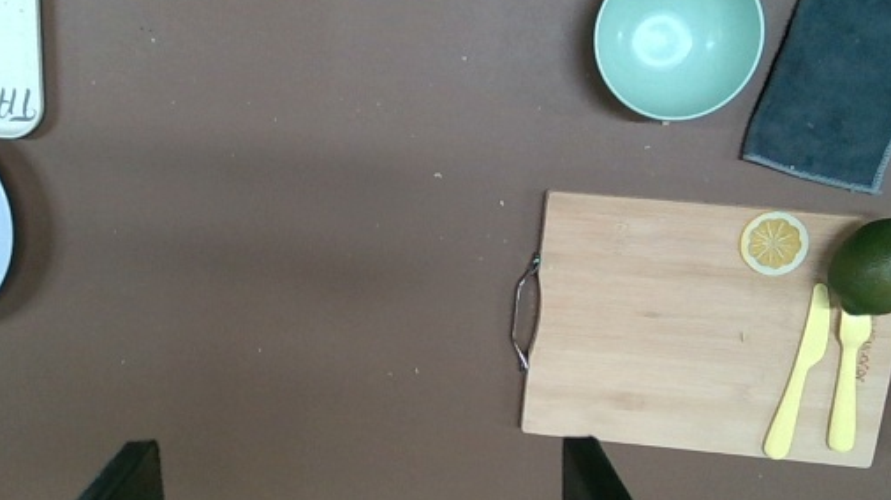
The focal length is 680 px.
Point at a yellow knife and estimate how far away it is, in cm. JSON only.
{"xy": [817, 326], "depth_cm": 61.0}
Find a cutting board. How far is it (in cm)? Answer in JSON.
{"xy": [664, 344], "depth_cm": 62.6}
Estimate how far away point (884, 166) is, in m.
0.59
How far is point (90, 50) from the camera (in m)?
0.64
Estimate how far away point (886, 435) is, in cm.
63.4
